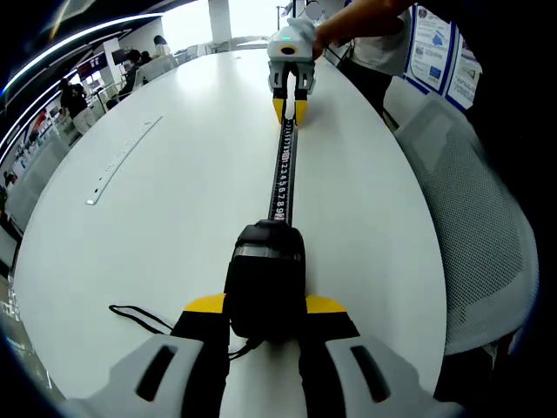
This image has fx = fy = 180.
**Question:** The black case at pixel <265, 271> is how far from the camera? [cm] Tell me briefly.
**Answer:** 8.8 centimetres.

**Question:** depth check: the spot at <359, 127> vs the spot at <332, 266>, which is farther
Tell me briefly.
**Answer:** The spot at <359, 127>, it's more distant.

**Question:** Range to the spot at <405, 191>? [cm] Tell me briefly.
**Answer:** Estimated at 23.0 centimetres.

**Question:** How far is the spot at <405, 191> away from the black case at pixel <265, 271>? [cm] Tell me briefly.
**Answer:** That's roughly 26.1 centimetres.

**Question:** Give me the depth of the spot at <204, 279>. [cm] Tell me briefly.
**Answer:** 16.6 centimetres from the camera.

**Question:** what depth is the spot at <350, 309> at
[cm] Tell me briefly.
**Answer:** The camera is 14.8 centimetres from the spot at <350, 309>.

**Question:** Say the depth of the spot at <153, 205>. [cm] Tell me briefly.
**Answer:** 21.6 centimetres or so.

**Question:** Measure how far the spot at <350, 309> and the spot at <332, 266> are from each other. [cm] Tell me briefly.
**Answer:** They're about 4.8 centimetres apart.

